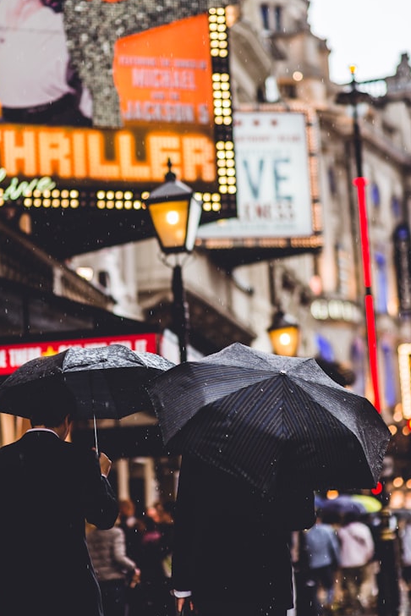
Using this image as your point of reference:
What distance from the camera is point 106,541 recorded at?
11609mm

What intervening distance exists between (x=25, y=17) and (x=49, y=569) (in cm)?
1124

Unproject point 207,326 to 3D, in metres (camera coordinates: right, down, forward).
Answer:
(0.05, 0.45, 30.96)

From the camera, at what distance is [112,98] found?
15.7m

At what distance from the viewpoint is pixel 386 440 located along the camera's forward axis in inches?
270

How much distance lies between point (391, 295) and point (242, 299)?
101ft

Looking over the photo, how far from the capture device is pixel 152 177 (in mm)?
15696

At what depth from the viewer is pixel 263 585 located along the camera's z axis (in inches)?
238

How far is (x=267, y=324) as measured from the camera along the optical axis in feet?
133

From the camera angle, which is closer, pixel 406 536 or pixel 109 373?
pixel 109 373

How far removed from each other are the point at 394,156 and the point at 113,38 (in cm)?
5596

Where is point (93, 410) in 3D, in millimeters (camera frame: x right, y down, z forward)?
(-618, 567, 6901)

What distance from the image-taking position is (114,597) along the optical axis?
11536 mm

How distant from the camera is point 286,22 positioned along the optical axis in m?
65.3

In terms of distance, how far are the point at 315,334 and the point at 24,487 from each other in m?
48.5

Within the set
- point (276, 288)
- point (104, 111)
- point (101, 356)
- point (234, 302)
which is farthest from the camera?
point (276, 288)

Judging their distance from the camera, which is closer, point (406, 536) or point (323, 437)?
point (323, 437)

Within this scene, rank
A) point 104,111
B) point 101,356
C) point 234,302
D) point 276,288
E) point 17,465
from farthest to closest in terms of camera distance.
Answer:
point 276,288 > point 234,302 > point 104,111 > point 101,356 > point 17,465

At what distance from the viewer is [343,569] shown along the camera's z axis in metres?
19.0

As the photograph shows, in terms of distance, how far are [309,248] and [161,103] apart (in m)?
10.4

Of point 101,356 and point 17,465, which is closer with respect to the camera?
point 17,465

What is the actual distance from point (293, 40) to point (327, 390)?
196 feet

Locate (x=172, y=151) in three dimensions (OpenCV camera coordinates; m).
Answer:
(-0.43, -1.99, 15.94)
